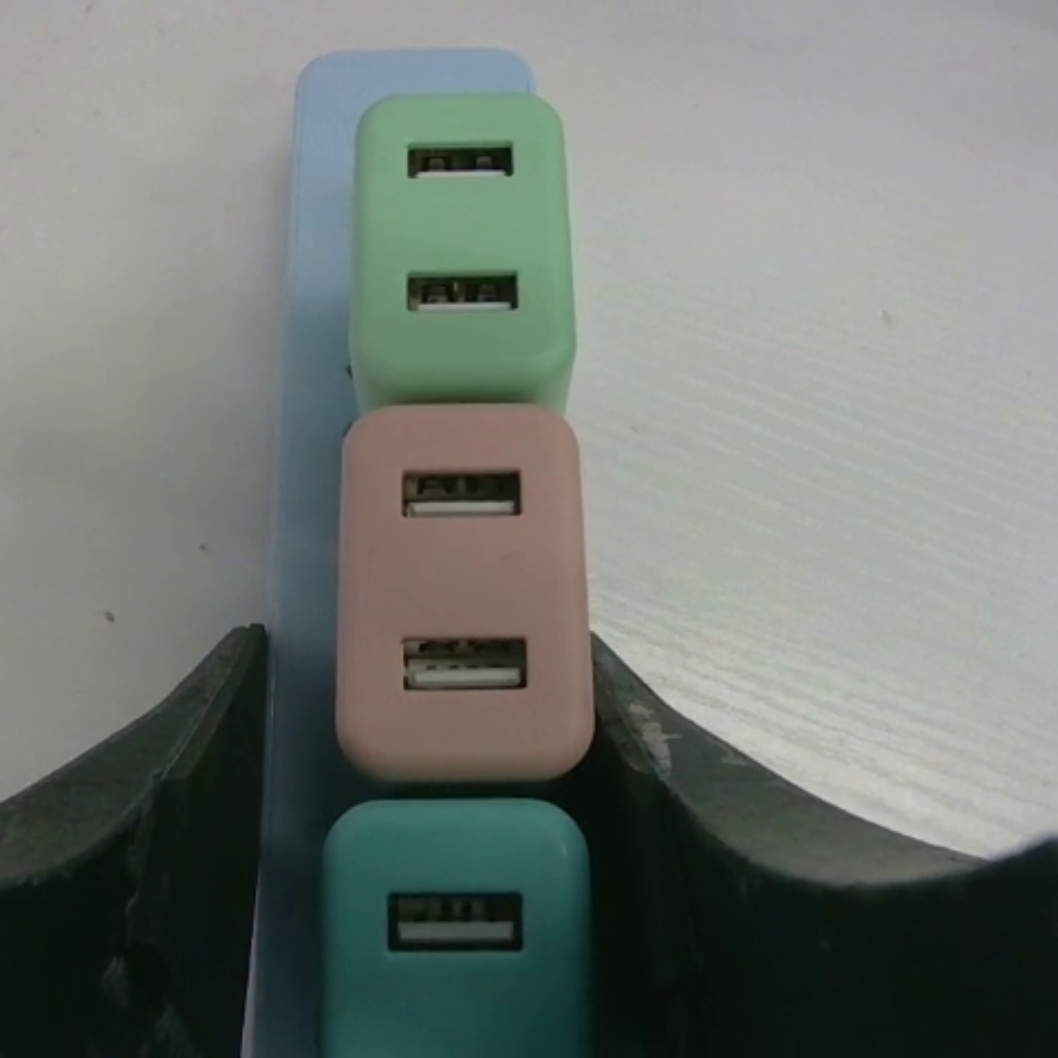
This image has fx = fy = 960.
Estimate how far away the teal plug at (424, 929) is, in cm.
8.8
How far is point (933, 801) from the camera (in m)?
0.16
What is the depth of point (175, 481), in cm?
17.5
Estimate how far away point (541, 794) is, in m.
0.10
